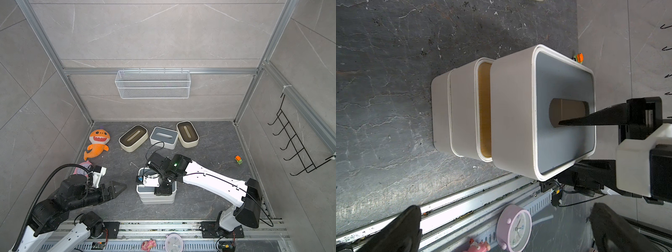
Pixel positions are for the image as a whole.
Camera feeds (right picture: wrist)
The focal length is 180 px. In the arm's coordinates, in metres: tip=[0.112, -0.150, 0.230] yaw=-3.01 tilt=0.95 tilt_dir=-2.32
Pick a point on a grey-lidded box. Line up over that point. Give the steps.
Grey-lidded box: at (514, 112)
Where the gripper would land: (391, 163)
Error right in the image ~ 0.054 m
Error up in the image ~ 0.058 m
Image right, in the arm's axes = (cos(yaw), sin(yaw)) = (cos(-3.01), sin(-3.01)) = (-0.991, -0.131)
Image up, in the arm's axes = (-sin(yaw), cos(yaw)) = (0.131, -0.991)
Move = error right * image right + error up * image up = 0.054 * (-0.991, -0.131) + 0.058 * (0.131, -0.991) = (-0.046, -0.065) m
Target = tip + move = (0.112, -0.150) + (-0.046, -0.065) = (0.066, -0.215) m
Distance to move = sqrt((-0.046)**2 + (-0.065)**2) = 0.080 m
Lined up already (within 0.02 m)? 0.080 >= 0.02, so no
